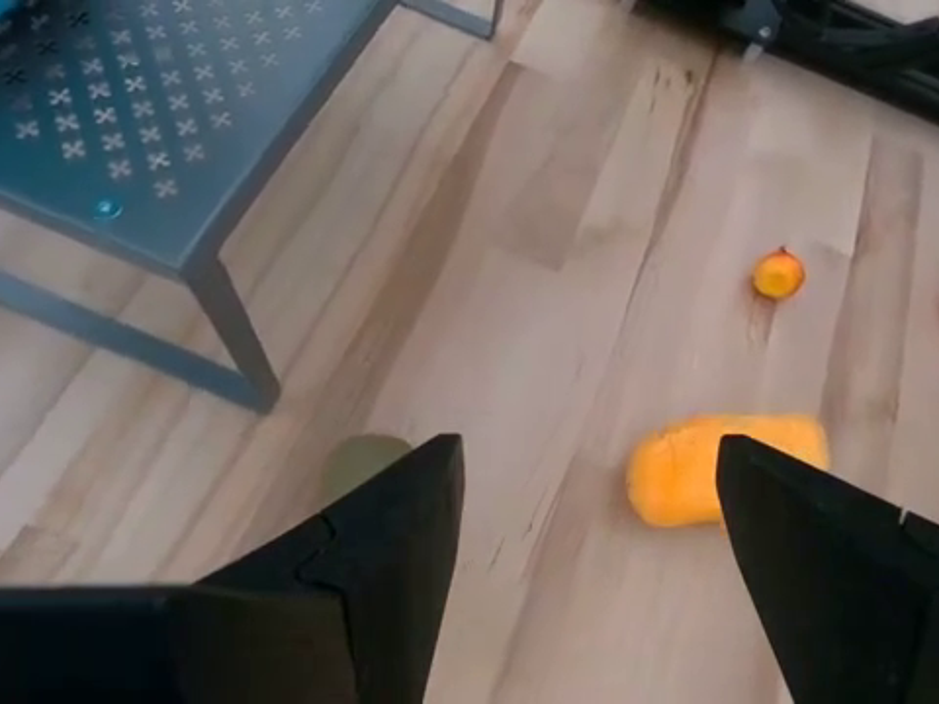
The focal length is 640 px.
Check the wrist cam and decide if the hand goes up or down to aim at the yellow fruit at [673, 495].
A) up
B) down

B) down

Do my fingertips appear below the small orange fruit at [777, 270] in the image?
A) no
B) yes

B) yes

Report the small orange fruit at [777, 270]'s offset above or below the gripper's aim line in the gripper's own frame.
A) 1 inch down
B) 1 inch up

A) 1 inch down

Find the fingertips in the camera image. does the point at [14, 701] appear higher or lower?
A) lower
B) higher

A) lower

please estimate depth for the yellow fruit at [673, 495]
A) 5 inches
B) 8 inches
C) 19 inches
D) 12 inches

D) 12 inches

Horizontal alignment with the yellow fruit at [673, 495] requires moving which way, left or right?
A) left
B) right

B) right

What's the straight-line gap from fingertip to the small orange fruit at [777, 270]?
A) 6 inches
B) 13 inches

B) 13 inches

